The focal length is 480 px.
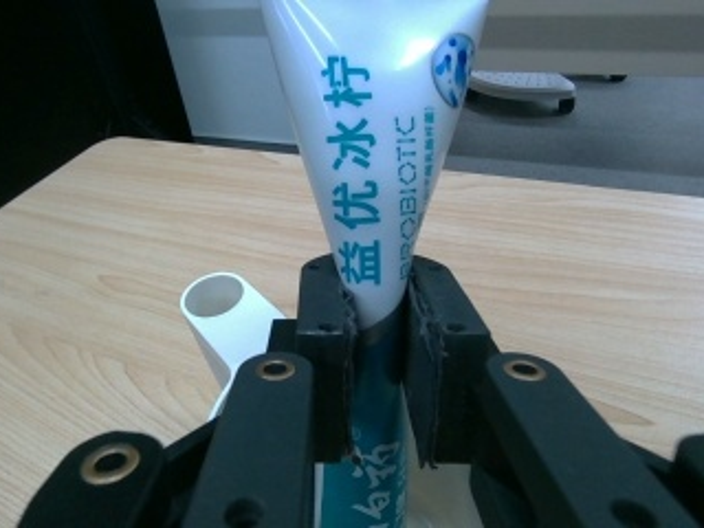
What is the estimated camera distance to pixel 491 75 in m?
1.795

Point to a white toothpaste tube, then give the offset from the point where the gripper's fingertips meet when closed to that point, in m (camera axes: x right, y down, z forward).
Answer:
(381, 166), offset (0.001, -0.022, -0.035)

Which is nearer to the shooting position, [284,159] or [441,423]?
[441,423]

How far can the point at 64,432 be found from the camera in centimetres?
23.0

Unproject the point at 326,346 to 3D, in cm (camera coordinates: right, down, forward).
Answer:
(-0.4, 1.3, 7.5)

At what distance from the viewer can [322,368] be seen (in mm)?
76

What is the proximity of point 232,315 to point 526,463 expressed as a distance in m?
0.110

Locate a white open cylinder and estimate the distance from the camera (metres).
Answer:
[223, 315], 0.151 metres

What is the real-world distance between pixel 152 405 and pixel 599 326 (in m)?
0.236

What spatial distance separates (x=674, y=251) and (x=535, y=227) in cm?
7.9

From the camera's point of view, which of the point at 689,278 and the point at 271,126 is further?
the point at 271,126

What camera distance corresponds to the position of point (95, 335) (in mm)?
278

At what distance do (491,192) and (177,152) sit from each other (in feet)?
0.961

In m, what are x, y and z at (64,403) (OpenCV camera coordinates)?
(-0.151, 0.073, 0.243)

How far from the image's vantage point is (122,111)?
1.286m

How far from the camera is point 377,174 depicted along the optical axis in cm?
7.8

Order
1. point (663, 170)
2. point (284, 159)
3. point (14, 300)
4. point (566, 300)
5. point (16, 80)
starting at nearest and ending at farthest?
point (566, 300), point (14, 300), point (284, 159), point (16, 80), point (663, 170)

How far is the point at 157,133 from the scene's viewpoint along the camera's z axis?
4.579 ft

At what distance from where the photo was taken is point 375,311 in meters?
0.090
